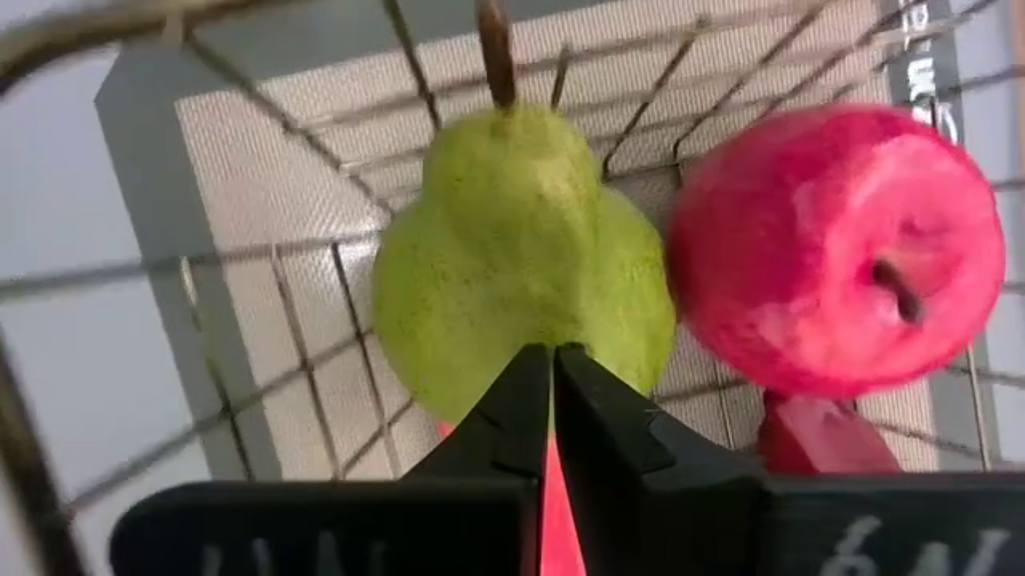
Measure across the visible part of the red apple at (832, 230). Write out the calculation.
True size: about 7.3 cm
Endpoints: (808, 107), (865, 392)
Size in pixels = sqrt((865 - 808)^2 + (392 - 107)^2) = 291 px
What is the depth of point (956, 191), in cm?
11.7
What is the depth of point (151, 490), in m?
0.190
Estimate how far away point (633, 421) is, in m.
0.071
